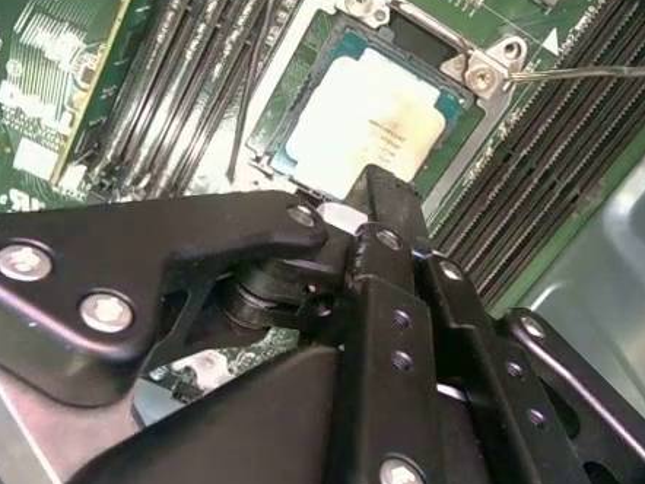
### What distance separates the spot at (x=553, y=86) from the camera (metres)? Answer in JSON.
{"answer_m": 0.189}

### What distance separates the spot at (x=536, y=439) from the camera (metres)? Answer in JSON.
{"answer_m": 0.079}

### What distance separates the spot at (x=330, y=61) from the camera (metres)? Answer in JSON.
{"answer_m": 0.185}

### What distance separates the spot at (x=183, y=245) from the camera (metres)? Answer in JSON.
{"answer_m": 0.088}

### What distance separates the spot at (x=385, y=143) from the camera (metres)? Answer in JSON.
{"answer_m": 0.195}

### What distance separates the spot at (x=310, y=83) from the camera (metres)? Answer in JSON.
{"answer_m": 0.192}

